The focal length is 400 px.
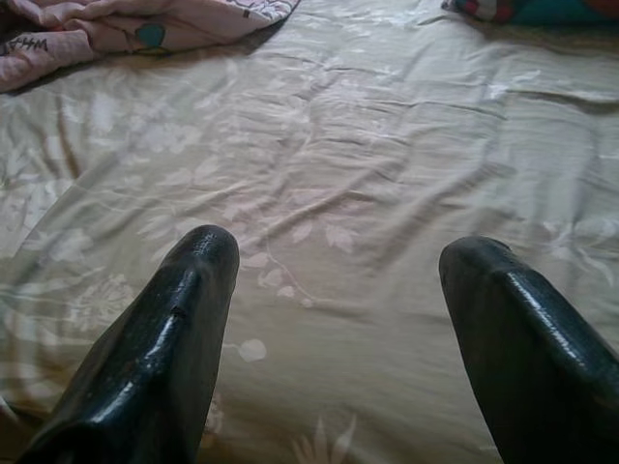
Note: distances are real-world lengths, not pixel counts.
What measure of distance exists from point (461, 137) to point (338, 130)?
0.571ft

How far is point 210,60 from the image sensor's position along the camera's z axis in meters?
0.662

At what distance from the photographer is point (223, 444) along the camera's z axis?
0.996 feet

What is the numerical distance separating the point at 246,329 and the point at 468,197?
30.1 centimetres

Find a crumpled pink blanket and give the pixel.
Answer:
(125,24)

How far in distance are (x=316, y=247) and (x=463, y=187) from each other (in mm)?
208

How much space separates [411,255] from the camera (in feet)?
1.320

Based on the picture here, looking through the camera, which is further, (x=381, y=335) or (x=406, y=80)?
(x=406, y=80)

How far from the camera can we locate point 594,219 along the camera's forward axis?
0.444 metres

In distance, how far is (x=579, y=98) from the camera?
63.1 cm

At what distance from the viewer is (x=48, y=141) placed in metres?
0.498

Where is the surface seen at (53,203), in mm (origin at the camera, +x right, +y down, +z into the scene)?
(-284, -30, 428)

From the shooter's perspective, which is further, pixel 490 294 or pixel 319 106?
pixel 319 106

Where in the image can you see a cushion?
(543, 11)

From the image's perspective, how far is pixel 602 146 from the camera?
0.551 metres

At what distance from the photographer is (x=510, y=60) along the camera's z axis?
713 mm

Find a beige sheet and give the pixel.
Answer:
(319, 194)

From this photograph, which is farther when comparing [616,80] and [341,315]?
[616,80]

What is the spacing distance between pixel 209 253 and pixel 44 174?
480 mm

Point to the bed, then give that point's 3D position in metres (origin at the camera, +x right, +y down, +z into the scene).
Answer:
(386, 174), at (0.095, -0.070, 0.488)

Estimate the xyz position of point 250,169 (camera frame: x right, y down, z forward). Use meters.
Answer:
(-0.074, -0.075, 0.483)
